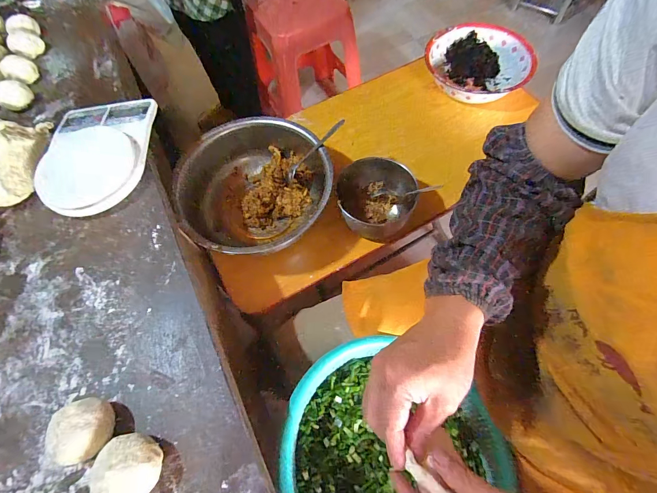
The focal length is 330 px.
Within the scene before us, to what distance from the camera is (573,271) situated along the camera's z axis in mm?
319

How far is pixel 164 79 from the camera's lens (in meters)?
1.35

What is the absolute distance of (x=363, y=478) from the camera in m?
0.42

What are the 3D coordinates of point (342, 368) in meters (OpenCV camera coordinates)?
(0.020, 0.179, 0.483)

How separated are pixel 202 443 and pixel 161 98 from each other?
56.96 inches

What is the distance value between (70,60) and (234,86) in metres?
0.94

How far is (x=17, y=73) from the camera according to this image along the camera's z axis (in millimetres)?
608

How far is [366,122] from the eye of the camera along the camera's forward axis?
2.480ft

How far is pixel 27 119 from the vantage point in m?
0.58

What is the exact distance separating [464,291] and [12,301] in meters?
0.55

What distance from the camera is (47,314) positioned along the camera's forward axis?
0.41 meters

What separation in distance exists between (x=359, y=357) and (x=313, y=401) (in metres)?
0.09

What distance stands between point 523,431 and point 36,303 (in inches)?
24.09

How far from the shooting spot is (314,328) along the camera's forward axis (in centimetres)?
53.3

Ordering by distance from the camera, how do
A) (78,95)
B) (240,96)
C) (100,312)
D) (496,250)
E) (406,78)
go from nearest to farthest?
(496,250), (100,312), (78,95), (406,78), (240,96)

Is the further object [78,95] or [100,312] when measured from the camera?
[78,95]

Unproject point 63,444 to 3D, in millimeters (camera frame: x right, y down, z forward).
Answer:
(-246, 185, 306)

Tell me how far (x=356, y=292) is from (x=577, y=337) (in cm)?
28.5

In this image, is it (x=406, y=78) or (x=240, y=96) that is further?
(x=240, y=96)

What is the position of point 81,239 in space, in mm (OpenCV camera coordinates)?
(-344, -10, 458)

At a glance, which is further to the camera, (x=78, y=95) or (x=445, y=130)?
(x=445, y=130)

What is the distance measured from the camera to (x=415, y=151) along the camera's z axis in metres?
0.74

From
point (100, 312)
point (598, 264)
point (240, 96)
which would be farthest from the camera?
point (240, 96)
